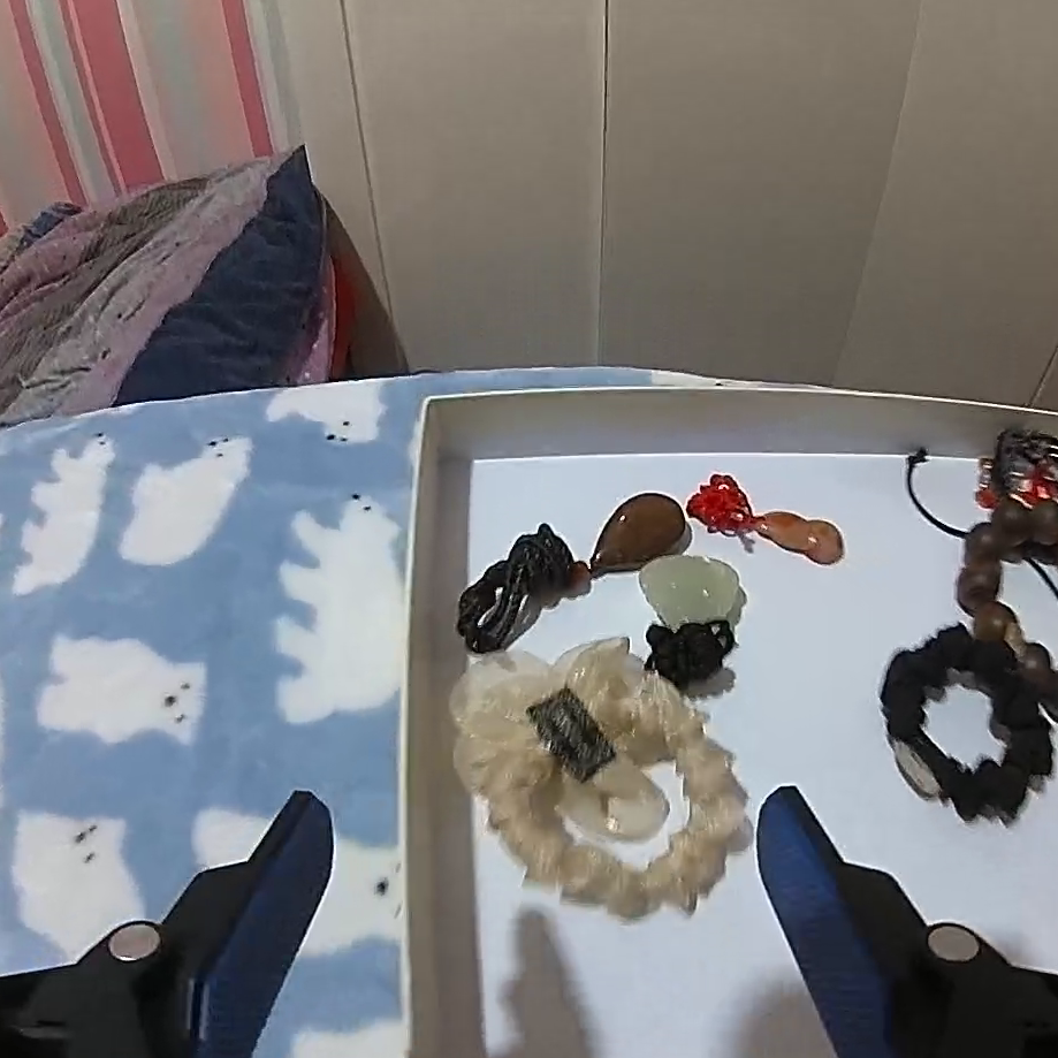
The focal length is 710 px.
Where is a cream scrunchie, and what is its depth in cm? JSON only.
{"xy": [505, 762], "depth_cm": 19.2}
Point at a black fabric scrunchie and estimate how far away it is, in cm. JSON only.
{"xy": [998, 789], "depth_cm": 18.6}
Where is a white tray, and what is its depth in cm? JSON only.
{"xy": [556, 1022], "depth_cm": 17.4}
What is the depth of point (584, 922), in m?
0.189
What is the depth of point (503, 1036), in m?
0.172
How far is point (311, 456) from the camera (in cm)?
28.1
